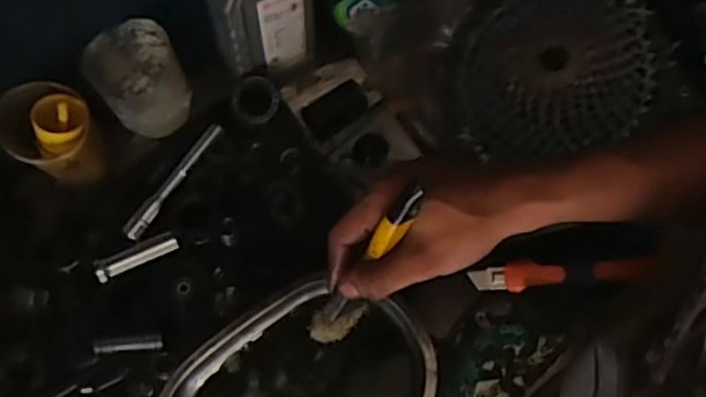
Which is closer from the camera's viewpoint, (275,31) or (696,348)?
(696,348)

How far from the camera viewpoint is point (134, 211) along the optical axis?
58.8 centimetres

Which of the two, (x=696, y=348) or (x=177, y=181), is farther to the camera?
(x=177, y=181)

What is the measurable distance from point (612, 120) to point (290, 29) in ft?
0.951

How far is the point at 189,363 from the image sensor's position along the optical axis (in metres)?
0.532

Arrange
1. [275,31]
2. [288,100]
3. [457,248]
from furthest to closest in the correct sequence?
[288,100], [275,31], [457,248]

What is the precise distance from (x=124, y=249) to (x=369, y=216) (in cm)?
23.9

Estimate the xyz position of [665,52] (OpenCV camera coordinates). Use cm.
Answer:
(27.2, -12.7, 59.9)

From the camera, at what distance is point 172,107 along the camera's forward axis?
622 millimetres

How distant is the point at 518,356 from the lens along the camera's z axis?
21.76 inches

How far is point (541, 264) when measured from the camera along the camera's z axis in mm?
562

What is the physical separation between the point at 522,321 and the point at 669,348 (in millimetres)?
222

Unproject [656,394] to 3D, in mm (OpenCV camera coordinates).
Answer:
(150, 97, 337)

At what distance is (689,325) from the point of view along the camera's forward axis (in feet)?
1.078

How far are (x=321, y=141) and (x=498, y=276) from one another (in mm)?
203

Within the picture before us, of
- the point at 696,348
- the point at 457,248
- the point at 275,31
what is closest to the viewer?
the point at 696,348

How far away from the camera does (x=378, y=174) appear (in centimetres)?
63.1

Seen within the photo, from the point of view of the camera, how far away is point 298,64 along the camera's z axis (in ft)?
2.180

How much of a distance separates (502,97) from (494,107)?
12 millimetres

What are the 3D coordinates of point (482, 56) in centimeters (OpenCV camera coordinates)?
(11.9, -13.0, 63.3)

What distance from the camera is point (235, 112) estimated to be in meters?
0.626

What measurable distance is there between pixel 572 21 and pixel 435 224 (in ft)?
0.926

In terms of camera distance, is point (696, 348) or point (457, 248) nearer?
point (696, 348)
